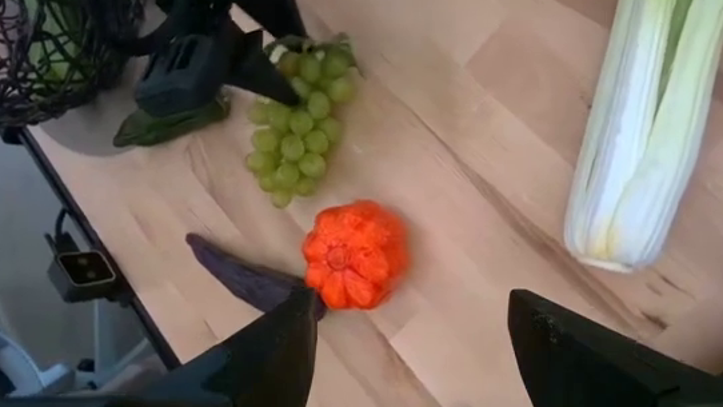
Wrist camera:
<question>Is the gripper pointing at the orange-red fruit seen at (351, 252) tightly enough, meaning within 3.1 cm? Write 1 for yes and 0 for no.</question>
<answer>0</answer>
<question>Shift needed to aim at the celery seen at (648, 122), excluding any forward motion?</question>
<answer>Move 13.4 cm to the right and 3.0 cm up to align with the celery seen at (648, 122).</answer>
<question>How far must the end effector move forward until its tips are level with the celery seen at (648, 122)?</question>
<answer>Close to 13.8 cm.</answer>
<question>What's the forward offset of the orange-red fruit seen at (351, 252) from the fingertips along the tool axis?</question>
<answer>16.9 cm along the approach axis.</answer>
